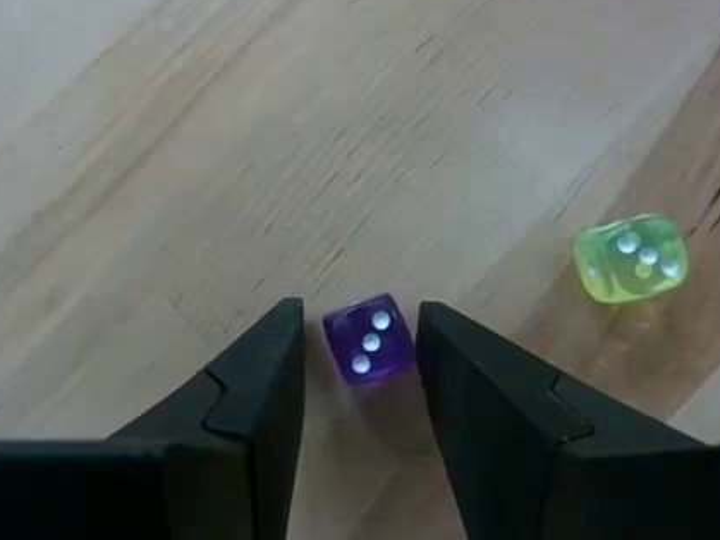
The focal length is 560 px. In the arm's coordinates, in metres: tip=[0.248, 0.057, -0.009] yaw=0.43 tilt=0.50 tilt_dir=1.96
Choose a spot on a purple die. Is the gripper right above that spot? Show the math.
Purple die: at (368, 343)
Where the gripper would land: (361, 332)
Offset right in the image ≈ 0.000 m
Offset up in the image ≈ -0.001 m
Image right, in the arm's axes = (cos(yaw), sin(yaw)) = (cos(0.43), sin(0.43)) = (0.909, 0.417)
Image up, in the arm's axes = (-sin(yaw), cos(yaw)) = (-0.417, 0.909)
Move = offset right × image right + offset up × image up = 0.000 × (0.909, 0.417) + (-0.001) × (-0.417, 0.909) = (0.000, -0.001) m
Target = tip + move = (0.248, 0.057) + (0.000, -0.001) = (0.248, 0.056) m
Distance to move = √(0.000² + (-0.001)²) = 0.001 m
Lined up (within 0.02 m)? 0.001 < 0.02, so yes
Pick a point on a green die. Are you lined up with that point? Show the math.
Green die: at (629, 258)
Where the gripper would land: (361, 332)
Offset right in the image ≈ 0.044 m
Offset up in the image ≈ 0.013 m
Image right, in the arm's axes = (cos(yaw), sin(yaw)) = (cos(0.43), sin(0.43)) = (0.909, 0.417)
Image up, in the arm's axes = (-sin(yaw), cos(yaw)) = (-0.417, 0.909)
Move = offset right × image right + offset up × image up = 0.044 × (0.909, 0.417) + 0.013 × (-0.417, 0.909) = (0.035, 0.030) m
Target = tip + move = (0.248, 0.057) + (0.035, 0.030) = (0.283, 0.087) m
Distance to move = √(0.035² + 0.030²) = 0.046 m
Lined up (within 0.02 m)? 0.046 ≥ 0.02, so no
